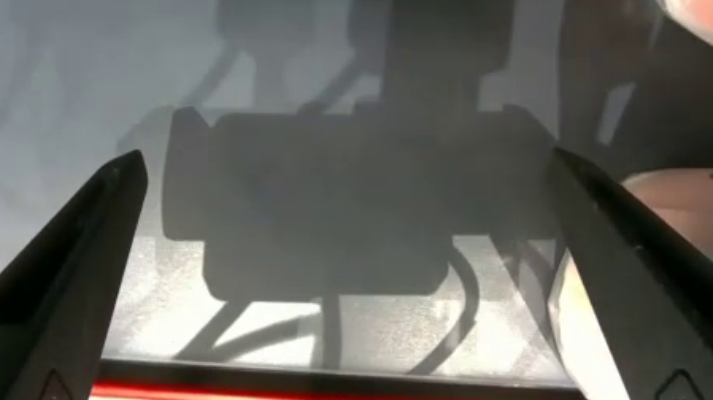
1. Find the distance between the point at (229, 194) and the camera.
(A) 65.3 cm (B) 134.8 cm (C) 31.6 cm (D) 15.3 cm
D
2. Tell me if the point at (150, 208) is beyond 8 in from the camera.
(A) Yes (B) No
B
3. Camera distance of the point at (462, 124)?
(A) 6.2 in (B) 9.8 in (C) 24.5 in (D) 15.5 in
A
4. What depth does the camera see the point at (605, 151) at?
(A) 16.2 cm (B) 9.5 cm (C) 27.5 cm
A
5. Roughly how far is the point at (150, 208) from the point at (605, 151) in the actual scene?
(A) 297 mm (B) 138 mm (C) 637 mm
B
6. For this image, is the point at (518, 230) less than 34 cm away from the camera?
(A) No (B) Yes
B
